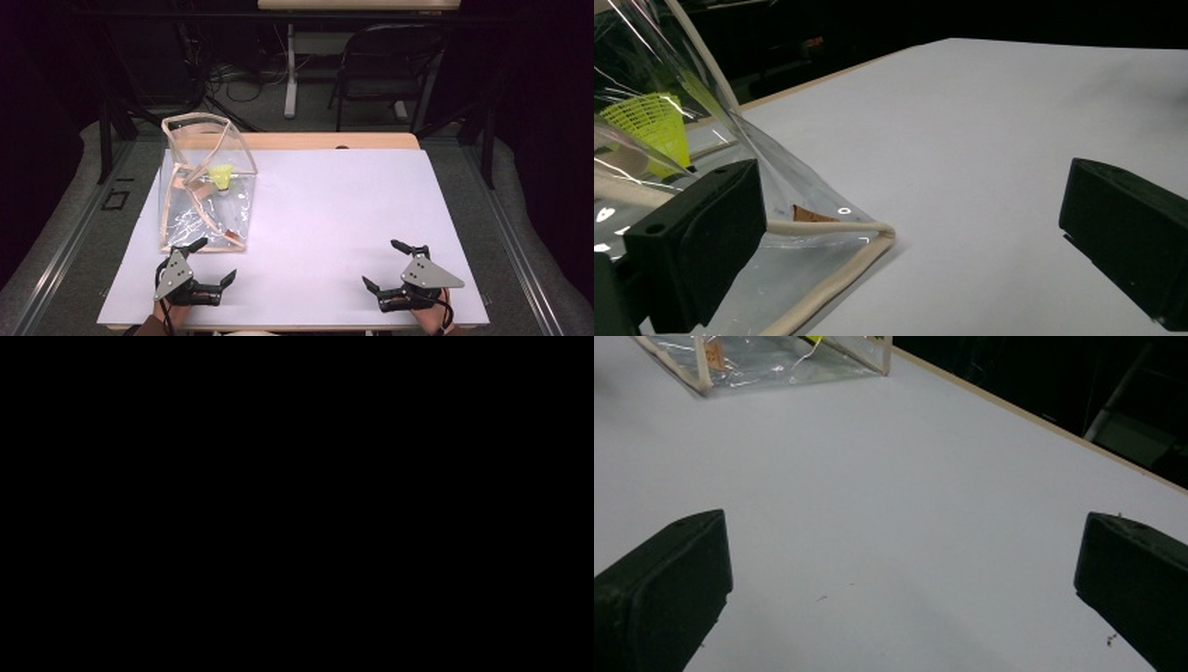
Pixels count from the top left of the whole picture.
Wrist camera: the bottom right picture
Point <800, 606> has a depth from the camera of 7.1 inches.
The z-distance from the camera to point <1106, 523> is 3.2 inches.
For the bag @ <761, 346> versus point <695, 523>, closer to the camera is point <695, 523>.
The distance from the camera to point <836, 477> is 10.7 inches.
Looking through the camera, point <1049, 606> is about 8.7 inches away.
